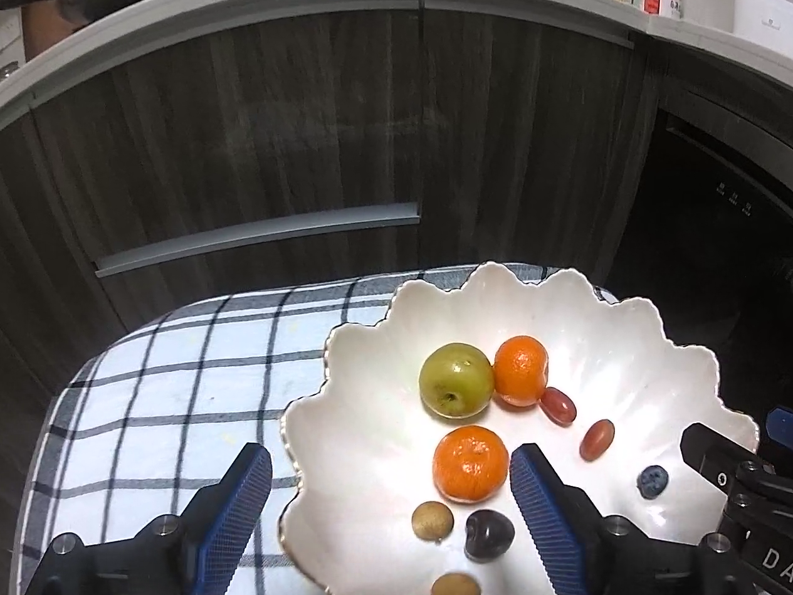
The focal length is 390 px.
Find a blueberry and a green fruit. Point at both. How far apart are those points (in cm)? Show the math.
Blueberry: pixel (654, 479), depth ≈ 19.4 cm
Green fruit: pixel (456, 375), depth ≈ 22.6 cm
Gap in the image plane ≈ 14.6 cm
Depth gap = 22.6 − 19.4 = 3.2 cm
Total distance = √(gap in the image plane² + depth gap²) = √(14.6² + 3.2²) = 14.9 cm
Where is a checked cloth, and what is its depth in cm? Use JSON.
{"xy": [152, 420], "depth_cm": 25.5}
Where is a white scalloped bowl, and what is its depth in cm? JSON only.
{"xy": [362, 440], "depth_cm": 22.5}
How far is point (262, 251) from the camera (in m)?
0.585
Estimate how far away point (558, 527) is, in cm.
7.6
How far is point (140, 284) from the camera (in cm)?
57.5
